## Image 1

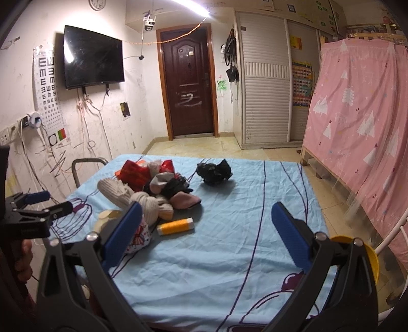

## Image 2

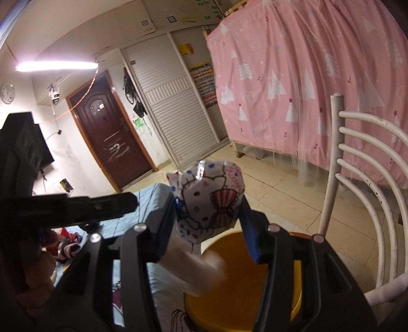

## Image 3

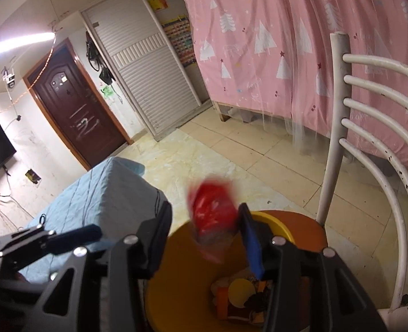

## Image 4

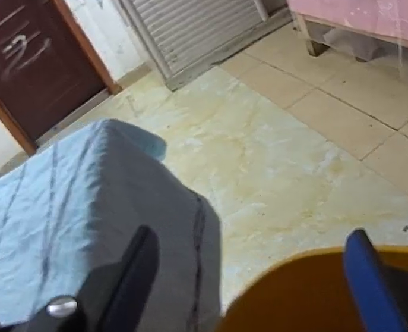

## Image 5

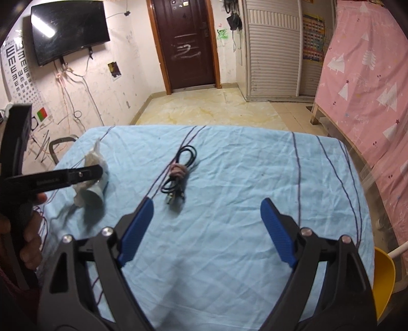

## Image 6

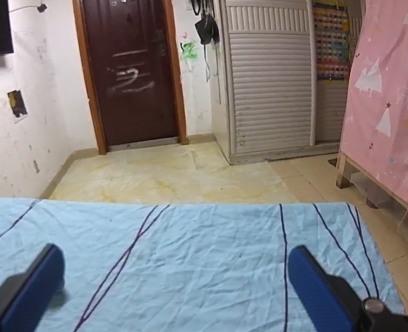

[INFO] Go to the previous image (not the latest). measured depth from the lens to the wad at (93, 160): 6.9 inches
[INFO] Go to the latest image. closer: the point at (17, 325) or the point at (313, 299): The point at (17, 325)
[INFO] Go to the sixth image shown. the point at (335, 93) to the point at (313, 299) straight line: 95.3 inches
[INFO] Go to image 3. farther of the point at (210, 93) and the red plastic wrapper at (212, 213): The point at (210, 93)
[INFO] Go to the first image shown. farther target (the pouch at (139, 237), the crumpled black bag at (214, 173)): The crumpled black bag
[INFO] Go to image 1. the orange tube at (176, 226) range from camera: 8.7 inches
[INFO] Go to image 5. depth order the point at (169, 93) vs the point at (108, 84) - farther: The point at (169, 93)
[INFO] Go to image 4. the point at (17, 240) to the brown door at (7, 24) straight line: 102.5 inches
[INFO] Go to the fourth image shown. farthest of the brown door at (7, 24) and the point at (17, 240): The brown door at (7, 24)
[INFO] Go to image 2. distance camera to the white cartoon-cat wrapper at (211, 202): 3.9 inches
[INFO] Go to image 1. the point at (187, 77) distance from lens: 94.2 inches
